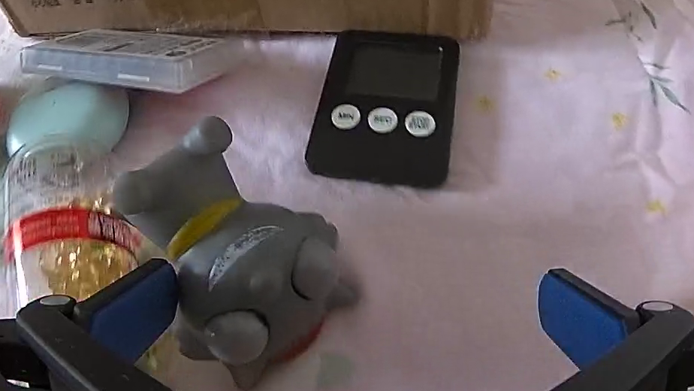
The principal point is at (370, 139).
> What is the position of the black timer in mm, measured from the camera along the axes x right, y up, z backward?
10, 11, -212
> Using a camera-centered coordinate system with x right, y up, z backward, where is the grey toy, in mm?
-24, -33, -130
